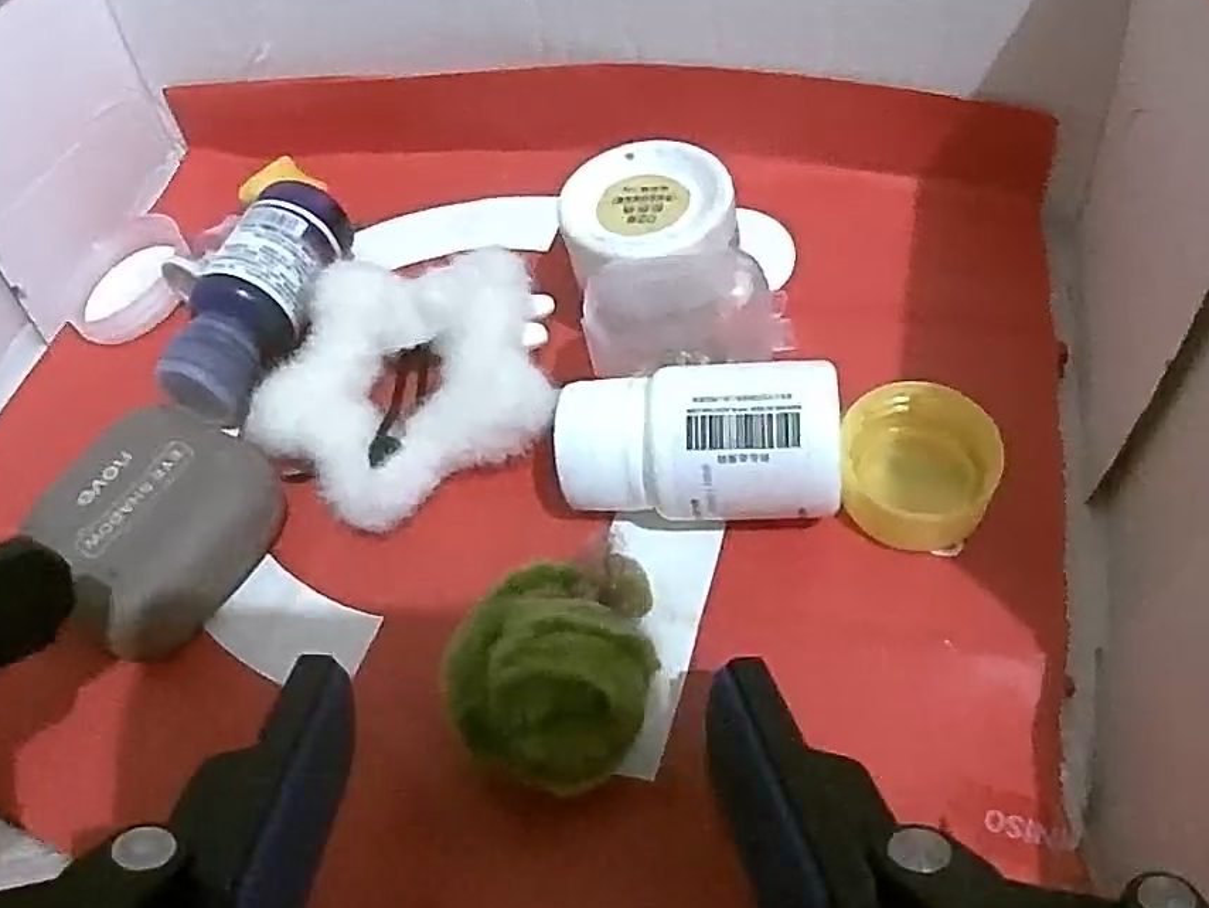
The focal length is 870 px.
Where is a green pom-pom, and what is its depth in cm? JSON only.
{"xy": [545, 677], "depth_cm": 11.3}
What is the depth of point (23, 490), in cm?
18.9
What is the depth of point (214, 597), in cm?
15.3
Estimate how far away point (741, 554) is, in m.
0.148
